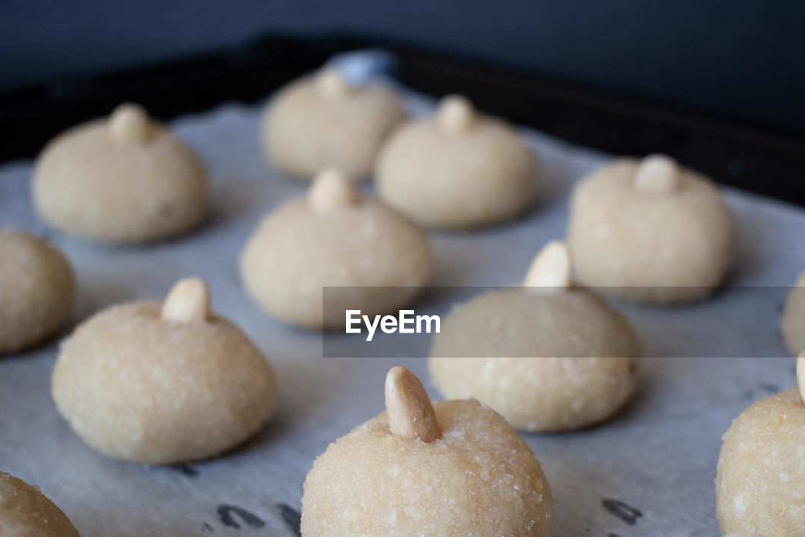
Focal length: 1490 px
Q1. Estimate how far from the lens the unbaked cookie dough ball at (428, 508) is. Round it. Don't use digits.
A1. twenty-two centimetres

